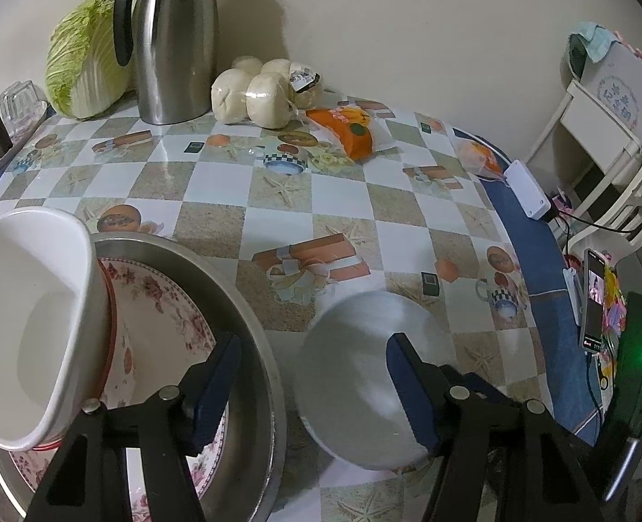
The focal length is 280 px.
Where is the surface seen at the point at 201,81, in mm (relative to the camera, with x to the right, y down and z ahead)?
(-164, -254, 309)

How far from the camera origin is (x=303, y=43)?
36.8cm

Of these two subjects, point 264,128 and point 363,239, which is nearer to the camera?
point 363,239

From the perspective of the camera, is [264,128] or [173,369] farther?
[264,128]

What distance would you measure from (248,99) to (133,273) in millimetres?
262

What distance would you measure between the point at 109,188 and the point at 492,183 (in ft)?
1.89

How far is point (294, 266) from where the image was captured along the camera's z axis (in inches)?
9.71

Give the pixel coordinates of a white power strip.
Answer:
[527,189]

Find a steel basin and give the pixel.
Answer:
(250, 354)

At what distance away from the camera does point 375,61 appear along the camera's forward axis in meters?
0.40

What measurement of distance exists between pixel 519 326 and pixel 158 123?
0.55 m

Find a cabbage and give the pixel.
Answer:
(83, 60)

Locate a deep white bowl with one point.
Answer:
(24, 335)

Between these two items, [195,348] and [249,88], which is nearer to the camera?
[195,348]

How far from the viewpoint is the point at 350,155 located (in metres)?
0.33

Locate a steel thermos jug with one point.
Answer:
(171,38)

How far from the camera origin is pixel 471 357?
235 mm

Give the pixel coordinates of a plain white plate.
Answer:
[358,381]

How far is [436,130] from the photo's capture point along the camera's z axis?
46.1 centimetres

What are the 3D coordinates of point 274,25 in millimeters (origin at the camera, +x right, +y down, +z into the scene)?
(-71, -385, 334)

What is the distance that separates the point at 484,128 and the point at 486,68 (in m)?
0.15

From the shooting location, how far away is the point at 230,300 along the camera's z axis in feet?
0.52

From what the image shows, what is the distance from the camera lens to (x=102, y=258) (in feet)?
0.50
